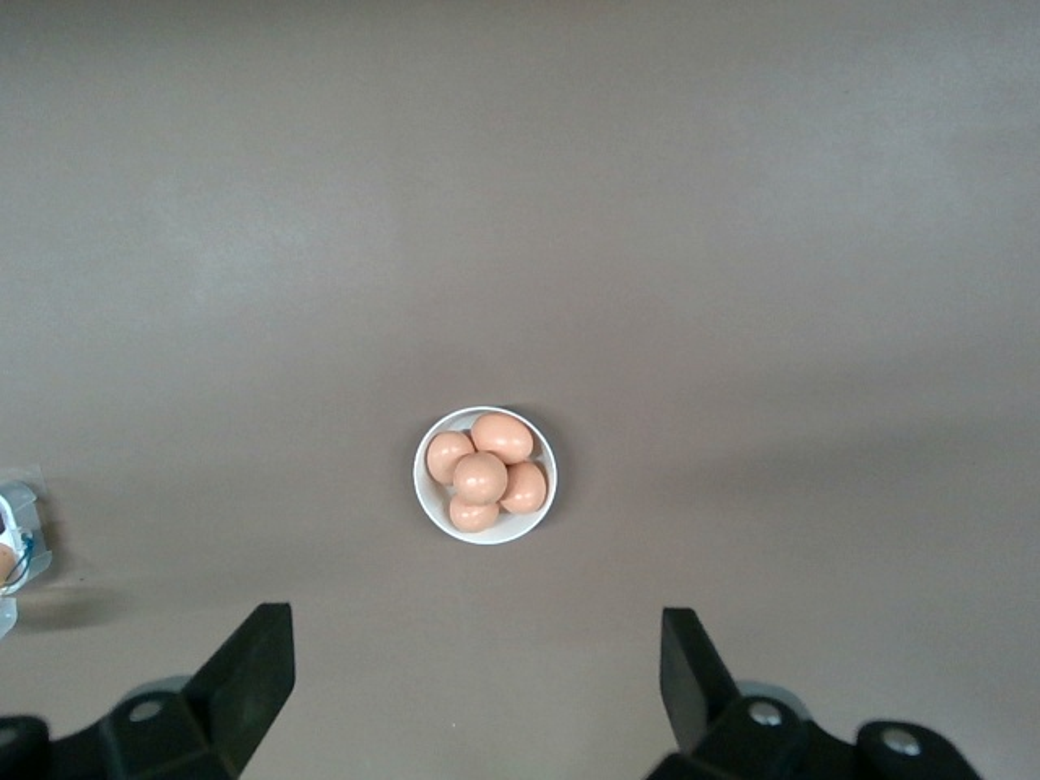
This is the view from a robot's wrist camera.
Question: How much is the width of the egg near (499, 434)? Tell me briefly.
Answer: The true width of the egg near (499, 434) is 33 millimetres.

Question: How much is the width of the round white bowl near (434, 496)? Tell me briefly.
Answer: The true width of the round white bowl near (434, 496) is 121 millimetres.

